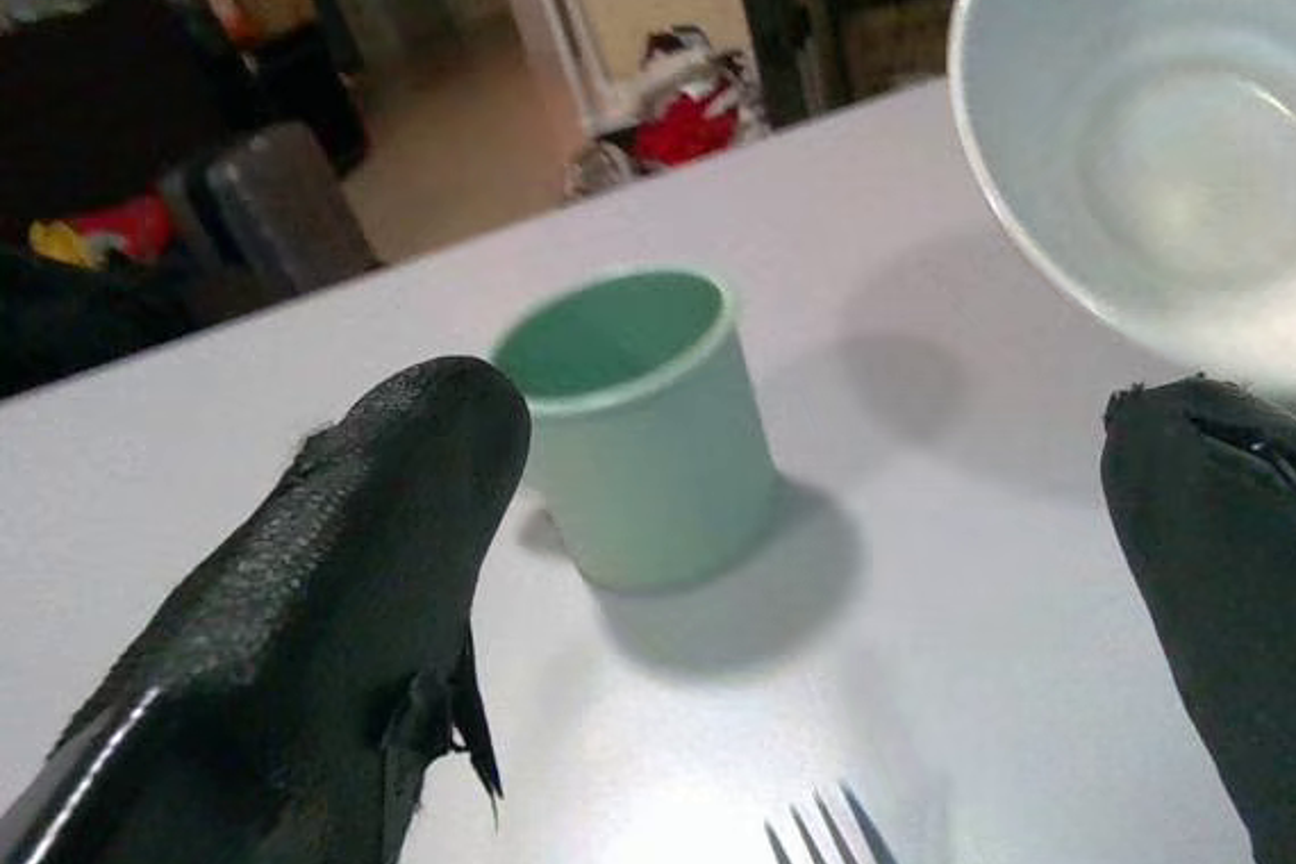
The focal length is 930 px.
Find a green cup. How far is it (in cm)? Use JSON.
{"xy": [637, 419], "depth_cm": 25.9}
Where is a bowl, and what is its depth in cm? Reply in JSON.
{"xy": [1226, 98], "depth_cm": 27.6}
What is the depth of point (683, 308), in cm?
31.6
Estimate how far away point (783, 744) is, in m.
0.240
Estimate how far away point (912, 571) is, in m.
0.280
